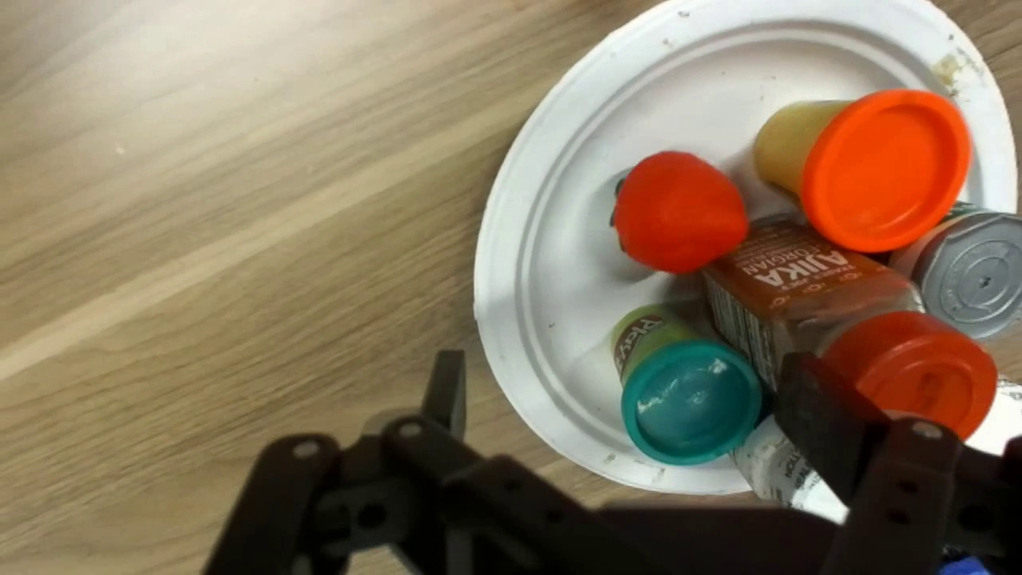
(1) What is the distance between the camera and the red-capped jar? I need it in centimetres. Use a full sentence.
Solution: The picture puts the red-capped jar at a depth of 18.7 cm.
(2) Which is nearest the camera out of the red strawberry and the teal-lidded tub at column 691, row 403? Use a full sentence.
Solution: Between the red strawberry and the teal-lidded tub at column 691, row 403, the one more in the foreground is the red strawberry.
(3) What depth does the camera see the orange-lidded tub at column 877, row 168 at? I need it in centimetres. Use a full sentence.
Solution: In camera coordinates, the orange-lidded tub at column 877, row 168 has a depth of 18.7 cm.
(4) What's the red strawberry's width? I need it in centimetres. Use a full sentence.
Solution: Measured across, the red strawberry comes to 4.0 cm.
